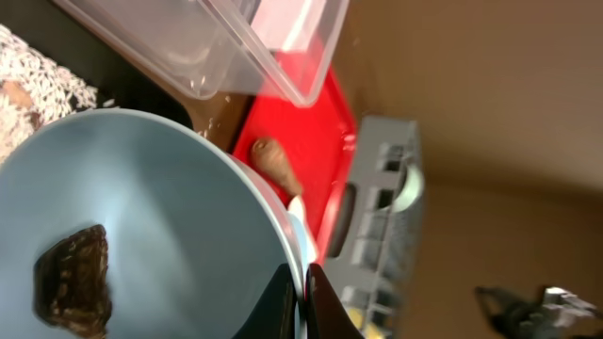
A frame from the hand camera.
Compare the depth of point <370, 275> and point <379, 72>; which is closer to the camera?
point <370, 275>
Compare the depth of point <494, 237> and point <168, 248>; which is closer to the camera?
point <168, 248>
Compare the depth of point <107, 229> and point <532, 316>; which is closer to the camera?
point <107, 229>
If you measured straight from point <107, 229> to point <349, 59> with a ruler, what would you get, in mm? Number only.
487
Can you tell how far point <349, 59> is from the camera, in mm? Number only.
536
